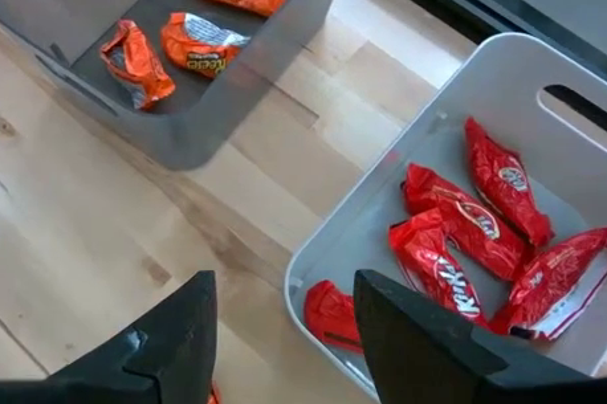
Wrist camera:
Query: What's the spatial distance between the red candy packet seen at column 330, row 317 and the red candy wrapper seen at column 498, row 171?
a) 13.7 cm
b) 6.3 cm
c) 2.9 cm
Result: a
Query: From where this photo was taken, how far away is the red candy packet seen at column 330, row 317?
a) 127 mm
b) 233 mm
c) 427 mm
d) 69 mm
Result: b
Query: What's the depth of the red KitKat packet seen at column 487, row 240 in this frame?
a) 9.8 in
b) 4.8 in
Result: a
